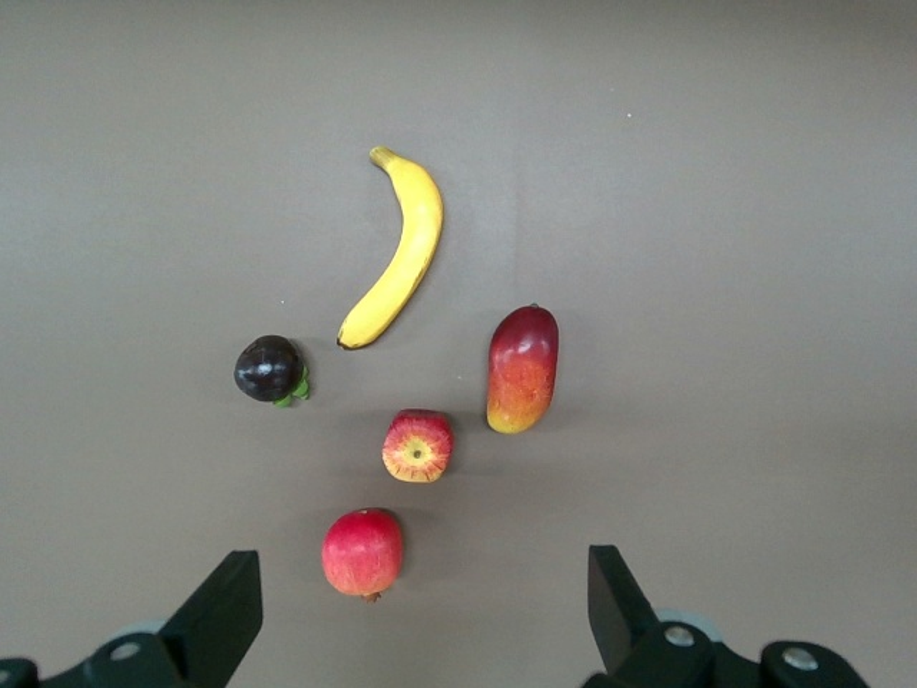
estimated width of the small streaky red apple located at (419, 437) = 6.1 centimeters
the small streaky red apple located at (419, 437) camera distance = 49.6 centimeters
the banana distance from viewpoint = 50.6 centimeters
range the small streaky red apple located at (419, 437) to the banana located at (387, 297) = 13.0 centimeters
